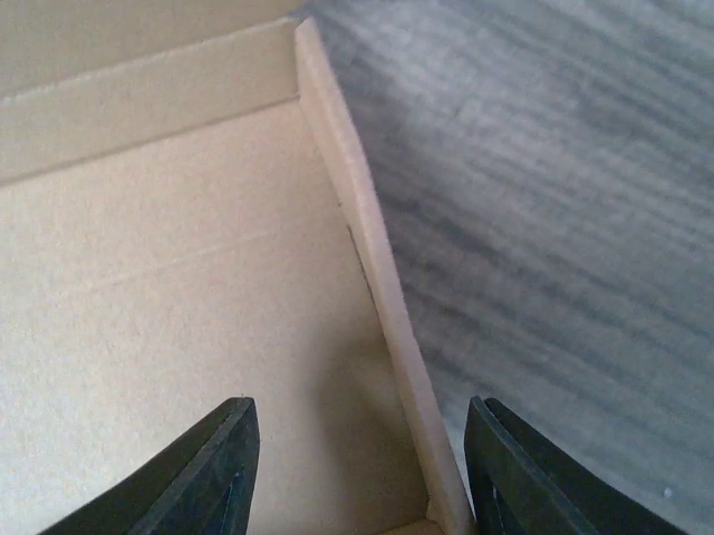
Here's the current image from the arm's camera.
(1) Would pulling the cardboard strip at (100,112) to the left bring it closer to the centre of the photo?
A: yes
B: no
Solution: B: no
(2) From the camera's perspective, if the gripper moves sideways to knock the cardboard strip at (100,112) aside, is the gripper side closest to the cardboard strip at (100,112) its left or right?
A: left
B: right
Solution: A: left
